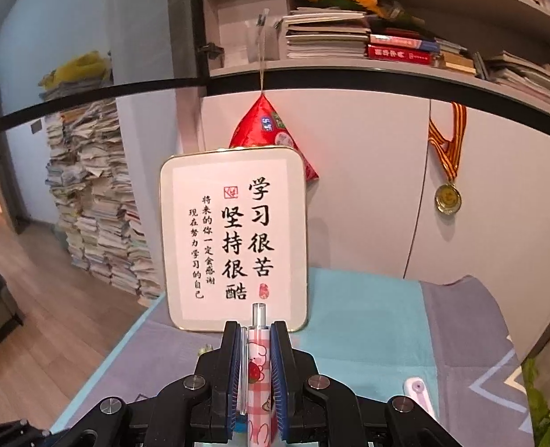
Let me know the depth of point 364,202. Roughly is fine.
Depth: 23 inches.
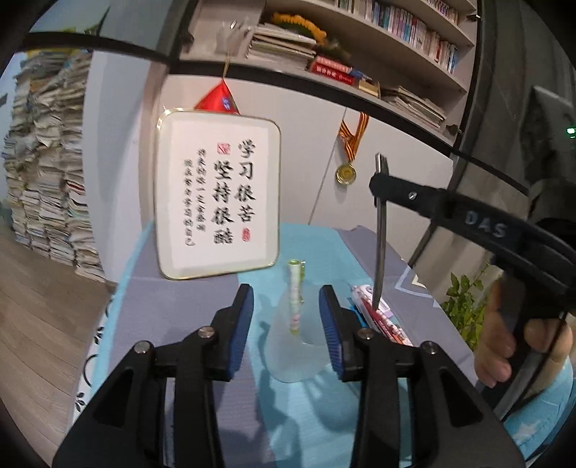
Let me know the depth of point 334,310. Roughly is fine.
Depth: 4 inches.
